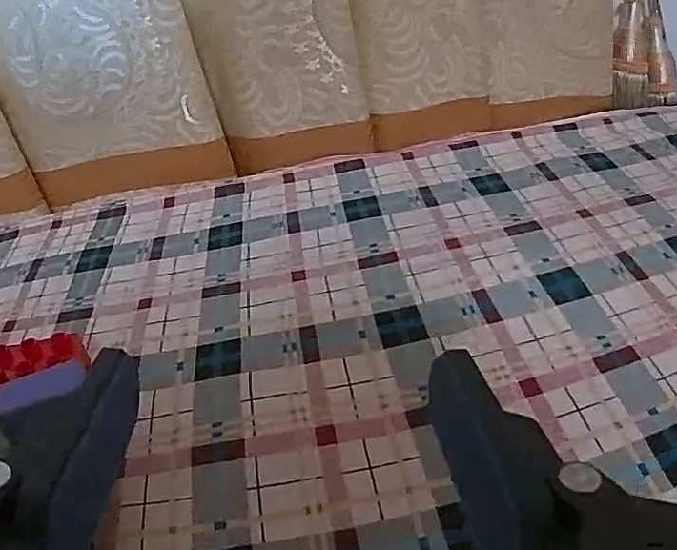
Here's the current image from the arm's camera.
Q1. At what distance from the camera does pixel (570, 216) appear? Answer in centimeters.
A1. The depth is 32.3 centimeters.

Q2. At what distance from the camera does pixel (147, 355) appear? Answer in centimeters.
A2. The depth is 27.0 centimeters.

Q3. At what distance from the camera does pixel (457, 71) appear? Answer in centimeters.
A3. The depth is 38.9 centimeters.

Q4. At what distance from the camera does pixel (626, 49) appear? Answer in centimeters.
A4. The depth is 42.6 centimeters.

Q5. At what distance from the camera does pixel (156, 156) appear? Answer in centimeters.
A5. The depth is 39.4 centimeters.

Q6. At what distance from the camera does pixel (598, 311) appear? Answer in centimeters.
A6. The depth is 25.8 centimeters.

